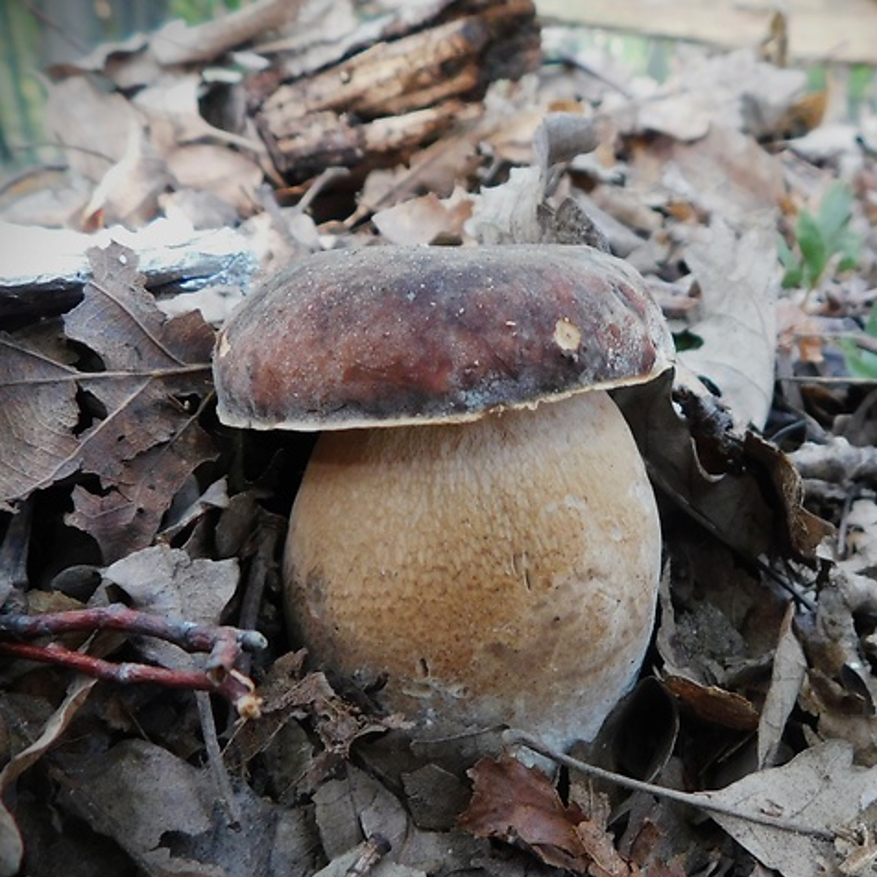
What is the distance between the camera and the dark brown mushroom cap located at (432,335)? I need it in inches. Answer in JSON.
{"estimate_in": 7.3}

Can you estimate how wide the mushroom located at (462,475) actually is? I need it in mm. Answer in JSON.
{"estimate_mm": 78}

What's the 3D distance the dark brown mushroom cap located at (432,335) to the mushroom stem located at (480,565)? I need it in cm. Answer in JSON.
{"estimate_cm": 4.7}

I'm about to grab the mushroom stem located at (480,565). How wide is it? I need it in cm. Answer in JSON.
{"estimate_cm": 7.1}

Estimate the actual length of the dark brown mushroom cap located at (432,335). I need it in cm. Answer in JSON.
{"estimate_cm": 7.7}

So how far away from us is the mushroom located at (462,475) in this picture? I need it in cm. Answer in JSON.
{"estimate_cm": 21.1}

